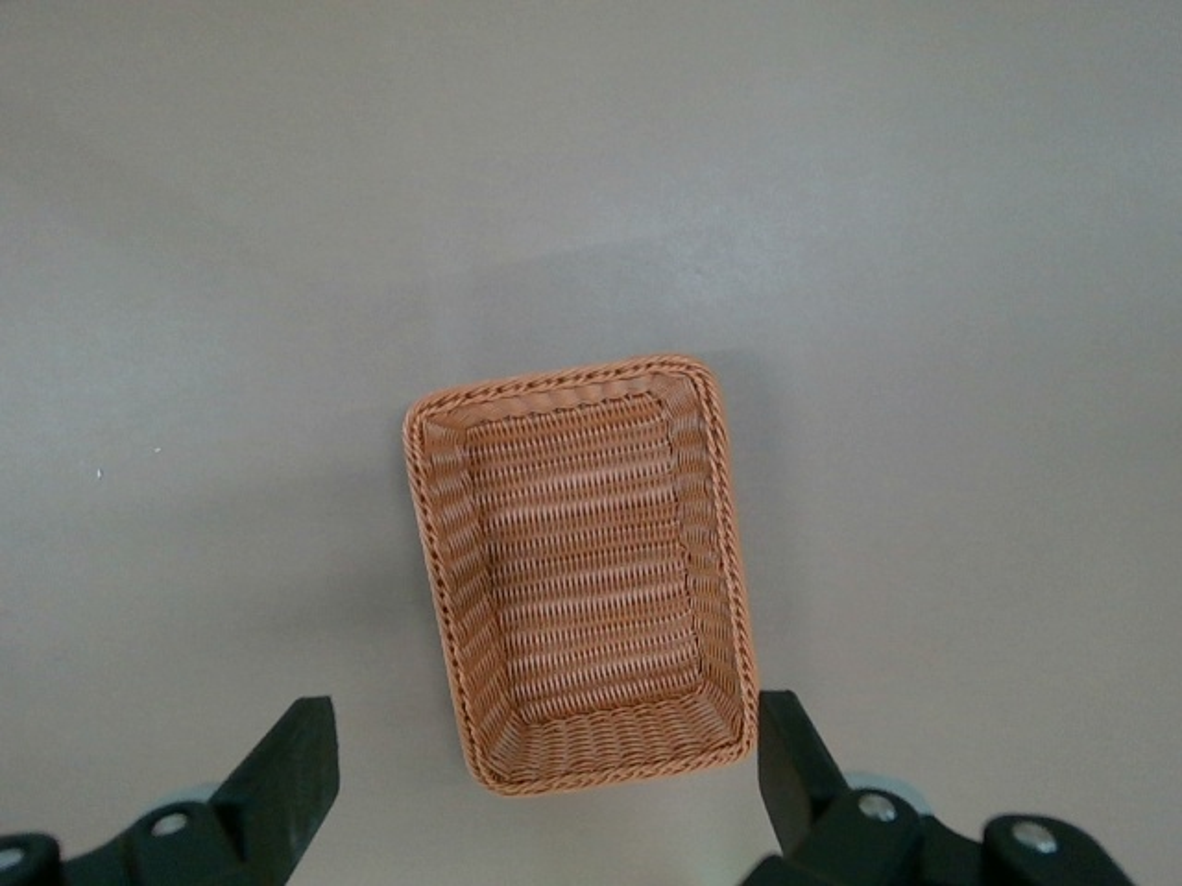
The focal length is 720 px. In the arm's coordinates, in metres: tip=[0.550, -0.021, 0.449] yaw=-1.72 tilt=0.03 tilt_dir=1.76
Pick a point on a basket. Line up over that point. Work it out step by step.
Basket: at (573, 490)
Going straight down, the gripper lands at: (593, 451)
Gap right in the image ~ -0.017 m
Gap up in the image ~ -0.033 m
Image right, in the arm's axes = (cos(yaw), sin(yaw)) = (cos(-1.72), sin(-1.72)) = (-0.149, -0.989)
Image up, in the arm's axes = (-sin(yaw), cos(yaw)) = (0.989, -0.149)
Move = gap right * image right + gap up * image up = -0.017 * (-0.149, -0.989) + (-0.033) * (0.989, -0.149) = (-0.030, 0.022) m
Goal = tip + move = (0.550, -0.021) + (-0.030, 0.022) = (0.520, 0.001) m
Distance to move = sqrt((-0.030)**2 + 0.022**2) = 0.037 m
Lined up before the move (within 0.02 m)? 0.037 >= 0.02, so no
